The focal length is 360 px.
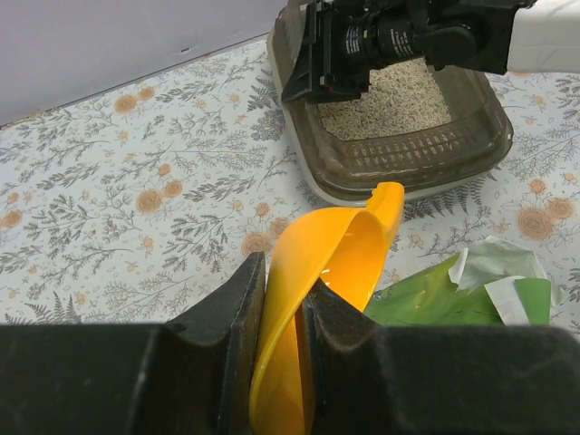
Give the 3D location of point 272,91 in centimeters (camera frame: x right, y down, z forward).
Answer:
(-1.7, -21.5, 58.7)

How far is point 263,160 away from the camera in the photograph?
0.538m

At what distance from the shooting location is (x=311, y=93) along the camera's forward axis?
42.6cm

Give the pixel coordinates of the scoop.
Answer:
(335,263)

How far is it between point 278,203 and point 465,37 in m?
0.302

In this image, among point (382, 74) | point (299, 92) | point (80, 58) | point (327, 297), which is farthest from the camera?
point (80, 58)

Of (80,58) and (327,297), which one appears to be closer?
(327,297)

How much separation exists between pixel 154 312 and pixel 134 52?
0.445 metres

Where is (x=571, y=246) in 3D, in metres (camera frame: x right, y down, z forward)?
(0.364, 0.032, 0.443)

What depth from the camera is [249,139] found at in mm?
556

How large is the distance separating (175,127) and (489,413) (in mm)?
609

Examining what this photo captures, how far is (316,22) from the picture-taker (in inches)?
15.54

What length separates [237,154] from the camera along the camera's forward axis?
0.547 meters

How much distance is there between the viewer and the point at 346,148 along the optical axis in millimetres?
435

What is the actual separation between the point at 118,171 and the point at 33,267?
7.30 inches

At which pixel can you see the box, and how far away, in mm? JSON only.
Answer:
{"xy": [408, 163], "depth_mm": 419}

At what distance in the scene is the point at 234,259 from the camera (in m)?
0.485

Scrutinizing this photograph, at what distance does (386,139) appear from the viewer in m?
0.440

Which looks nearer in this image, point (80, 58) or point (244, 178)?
point (244, 178)
